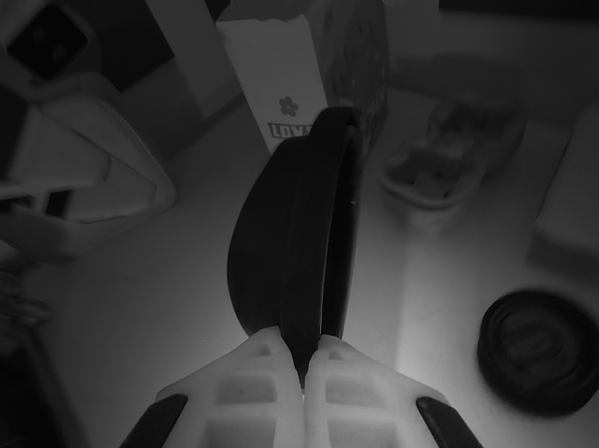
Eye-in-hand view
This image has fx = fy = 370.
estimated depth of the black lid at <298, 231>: 3.1 inches
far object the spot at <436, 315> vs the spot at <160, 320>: the spot at <160, 320>
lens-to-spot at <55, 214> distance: 9.8 inches
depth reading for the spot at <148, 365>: 18.0 inches
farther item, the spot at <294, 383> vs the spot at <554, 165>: the spot at <554, 165>
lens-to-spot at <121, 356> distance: 18.7 inches
